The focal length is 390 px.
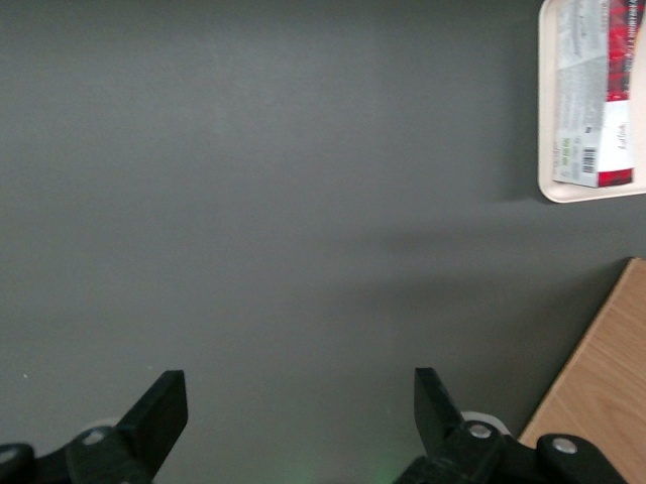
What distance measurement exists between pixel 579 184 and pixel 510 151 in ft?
0.32

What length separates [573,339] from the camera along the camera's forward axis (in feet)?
1.93

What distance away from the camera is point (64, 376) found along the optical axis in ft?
2.12

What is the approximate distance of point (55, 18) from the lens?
504 millimetres

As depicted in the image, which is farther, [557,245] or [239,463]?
[239,463]

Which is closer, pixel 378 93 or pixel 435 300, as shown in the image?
pixel 378 93

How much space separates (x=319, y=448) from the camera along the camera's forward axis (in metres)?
0.66

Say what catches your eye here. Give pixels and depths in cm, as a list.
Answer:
- tray (546,121): 50.7 cm
- box (597,91): 41.6 cm

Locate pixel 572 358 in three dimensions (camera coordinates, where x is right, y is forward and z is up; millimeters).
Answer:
(372, 586, -168)

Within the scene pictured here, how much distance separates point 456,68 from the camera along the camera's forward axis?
0.50 m

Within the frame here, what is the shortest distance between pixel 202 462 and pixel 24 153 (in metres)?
0.56

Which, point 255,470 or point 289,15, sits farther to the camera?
point 255,470

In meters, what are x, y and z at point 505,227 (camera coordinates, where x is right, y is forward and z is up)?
(0.252, 0.549, 0.028)

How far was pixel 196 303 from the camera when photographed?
0.60 metres

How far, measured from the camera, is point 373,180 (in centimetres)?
54.0

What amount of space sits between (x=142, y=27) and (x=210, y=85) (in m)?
0.11

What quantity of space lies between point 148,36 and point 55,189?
0.26 metres

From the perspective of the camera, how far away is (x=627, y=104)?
1.317ft
